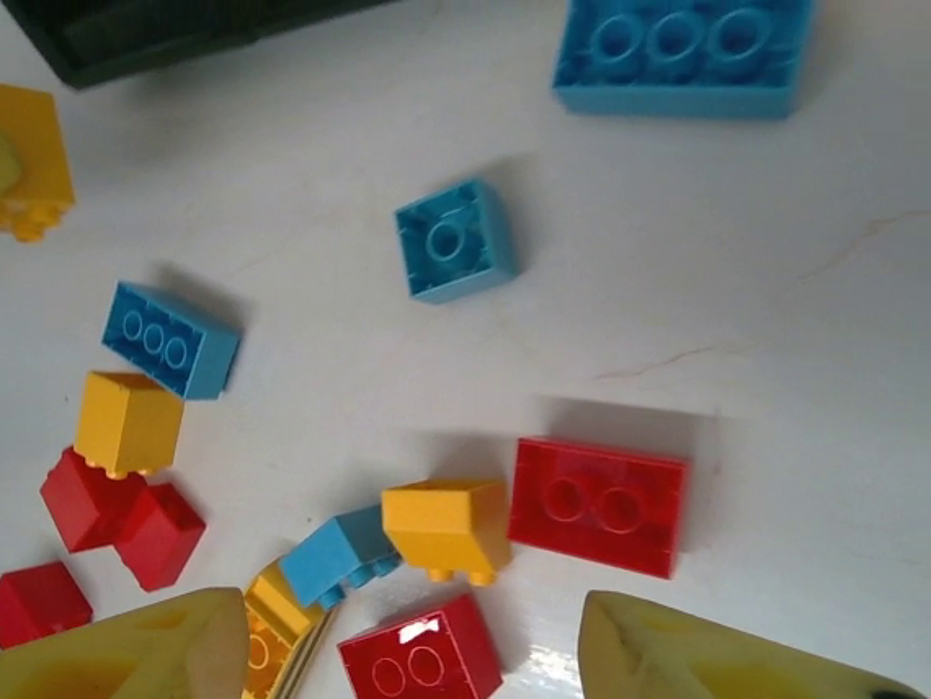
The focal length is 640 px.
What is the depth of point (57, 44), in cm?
28.8
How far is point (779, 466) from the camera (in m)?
0.179
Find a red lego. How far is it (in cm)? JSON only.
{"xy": [420, 662], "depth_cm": 21.2}
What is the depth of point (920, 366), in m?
0.163
